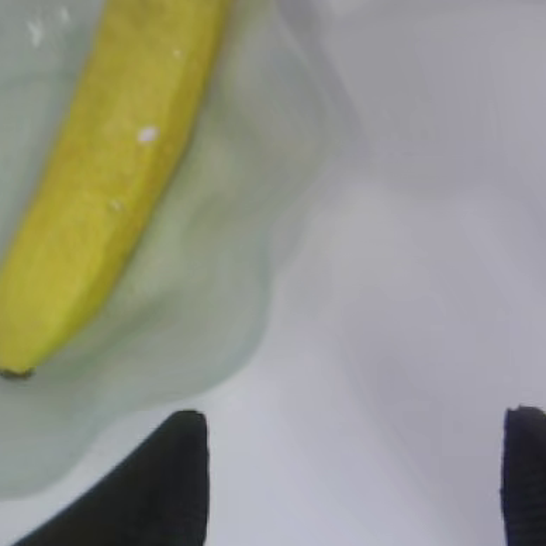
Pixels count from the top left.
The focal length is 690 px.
Which way should the gripper drift, left or right, to steer clear of the yellow banana?
A. left B. right
B

To push the yellow banana away from the gripper, which side of it should your hand go on, right or left, as seen from the camera?
A. left B. right
B

